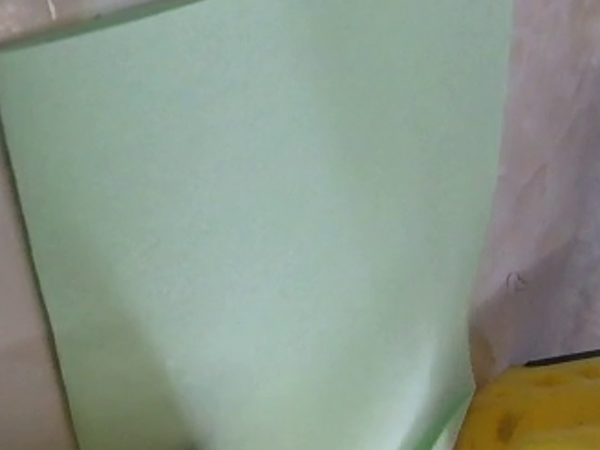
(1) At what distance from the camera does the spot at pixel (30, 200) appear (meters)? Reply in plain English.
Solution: Estimated at 0.062 m.
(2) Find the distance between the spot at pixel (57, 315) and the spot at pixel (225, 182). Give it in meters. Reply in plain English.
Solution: It's about 0.026 m.
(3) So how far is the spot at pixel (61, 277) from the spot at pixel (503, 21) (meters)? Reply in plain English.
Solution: Just about 0.102 m.
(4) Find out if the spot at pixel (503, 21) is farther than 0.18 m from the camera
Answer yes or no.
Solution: no
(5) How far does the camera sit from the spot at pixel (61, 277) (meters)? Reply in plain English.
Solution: Around 0.067 m.
